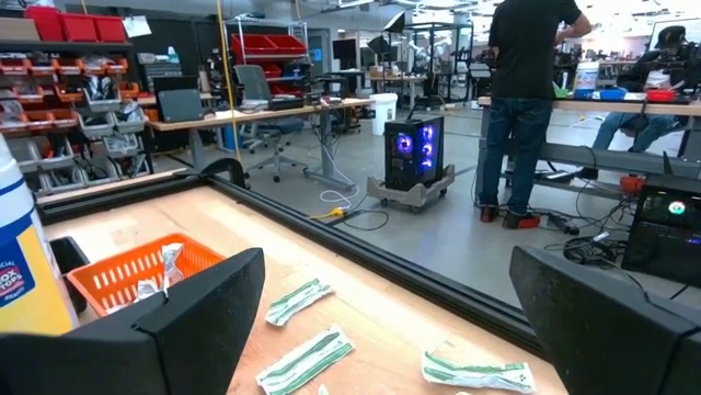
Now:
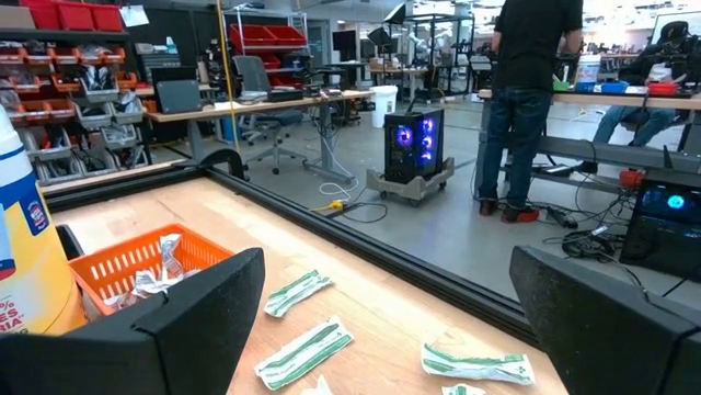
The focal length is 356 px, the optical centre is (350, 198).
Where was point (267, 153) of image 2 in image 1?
[268, 161]
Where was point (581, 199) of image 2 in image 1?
[581, 205]
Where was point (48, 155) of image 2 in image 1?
[51, 164]
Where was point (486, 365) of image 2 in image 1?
[487, 374]
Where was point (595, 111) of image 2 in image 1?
[594, 117]
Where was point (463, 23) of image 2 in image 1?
[462, 31]
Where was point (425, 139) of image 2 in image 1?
[425, 147]
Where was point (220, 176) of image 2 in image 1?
[222, 184]
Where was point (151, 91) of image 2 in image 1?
[153, 100]
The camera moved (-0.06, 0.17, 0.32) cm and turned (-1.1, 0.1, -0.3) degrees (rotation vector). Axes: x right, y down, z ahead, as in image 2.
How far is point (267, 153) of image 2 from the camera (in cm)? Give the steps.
In image 1: (268, 161)
Lens distortion: small
Corrected for the turn = (268, 161) rotated by (1.1, -0.1, 0.3) degrees = (267, 154)
Disparity in y = 154 - 153 = 1 px, too small to triangulate
Depth: about 324.6 cm
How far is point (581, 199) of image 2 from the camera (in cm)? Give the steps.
In image 1: (581, 205)
Lens distortion: small
Corrected for the turn = (581, 205) rotated by (1.1, -0.1, 0.3) degrees = (580, 199)
Disparity in x = 580 - 581 = -1 px, too small to triangulate
Depth: about 222.7 cm
